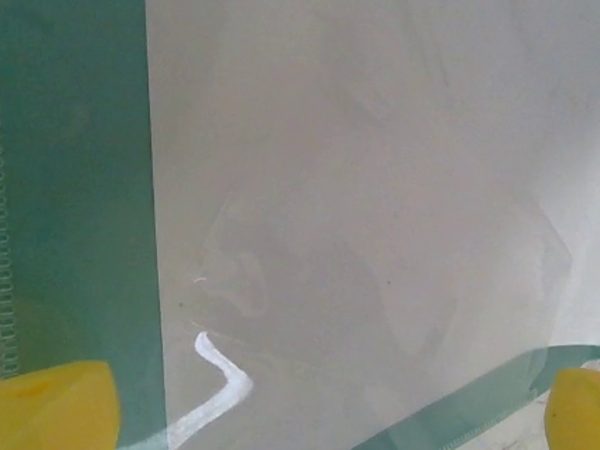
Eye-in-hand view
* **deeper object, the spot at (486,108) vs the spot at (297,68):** spot at (486,108)
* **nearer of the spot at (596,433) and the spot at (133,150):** spot at (596,433)
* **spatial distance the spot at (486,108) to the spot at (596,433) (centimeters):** 11.5
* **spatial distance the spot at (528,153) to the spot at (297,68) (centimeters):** 10.6
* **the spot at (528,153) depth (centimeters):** 19.0
